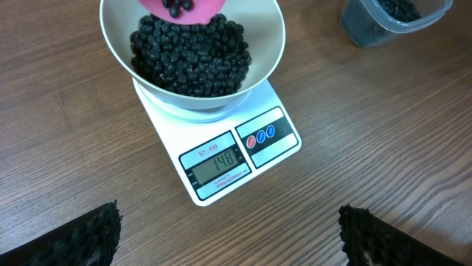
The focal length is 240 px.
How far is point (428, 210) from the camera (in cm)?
33.7
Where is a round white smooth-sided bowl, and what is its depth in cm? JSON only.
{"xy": [256, 14], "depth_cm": 26.9}
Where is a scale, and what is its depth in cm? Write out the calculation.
Pixel: (226, 141)
Edges: (165, 145), (272, 88)
Size in pixels = sqrt((272 - 165)^2 + (145 - 88)^2) = 121 px
True size ≈ 14.9 cm
Distance from the camera = focal length * true size / size in pixels = 240 * 14.9 / 121 = 29.6 cm
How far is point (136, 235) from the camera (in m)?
0.247
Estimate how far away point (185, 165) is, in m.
0.258
